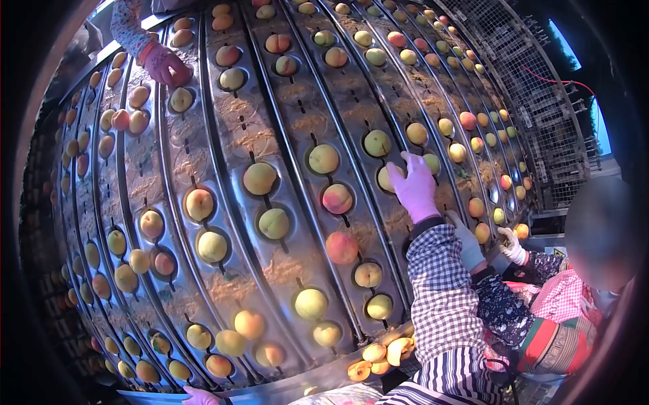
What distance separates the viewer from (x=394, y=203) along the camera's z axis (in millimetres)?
476

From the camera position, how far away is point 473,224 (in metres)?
0.532

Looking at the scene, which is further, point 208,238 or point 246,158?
point 246,158

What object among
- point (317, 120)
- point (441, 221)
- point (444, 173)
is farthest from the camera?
point (444, 173)

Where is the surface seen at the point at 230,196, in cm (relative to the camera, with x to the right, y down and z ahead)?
(-20.1, -0.7, 38.9)

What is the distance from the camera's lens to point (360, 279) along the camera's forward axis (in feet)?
1.368

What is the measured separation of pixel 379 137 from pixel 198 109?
16.88 inches

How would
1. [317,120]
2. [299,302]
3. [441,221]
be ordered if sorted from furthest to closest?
[317,120]
[299,302]
[441,221]

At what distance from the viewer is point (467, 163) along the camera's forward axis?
554 millimetres

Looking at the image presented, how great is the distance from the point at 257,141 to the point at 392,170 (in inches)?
11.28

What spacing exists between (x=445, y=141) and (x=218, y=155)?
61.2 cm

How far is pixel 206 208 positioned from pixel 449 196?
0.605 m

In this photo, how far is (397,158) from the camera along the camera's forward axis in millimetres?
484

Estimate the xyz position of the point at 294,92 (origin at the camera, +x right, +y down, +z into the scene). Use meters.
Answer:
(-0.083, -0.255, 0.441)

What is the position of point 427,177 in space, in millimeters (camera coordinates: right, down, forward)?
(199, -45, 386)

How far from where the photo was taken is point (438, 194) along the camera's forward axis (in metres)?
0.510

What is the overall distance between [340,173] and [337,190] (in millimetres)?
57

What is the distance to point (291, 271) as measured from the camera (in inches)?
15.61

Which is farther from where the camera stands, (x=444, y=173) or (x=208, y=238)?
(x=444, y=173)

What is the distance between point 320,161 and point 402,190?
175 mm

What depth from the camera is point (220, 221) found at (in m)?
0.378

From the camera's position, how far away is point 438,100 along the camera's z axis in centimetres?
55.8

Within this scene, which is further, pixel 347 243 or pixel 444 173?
pixel 444 173
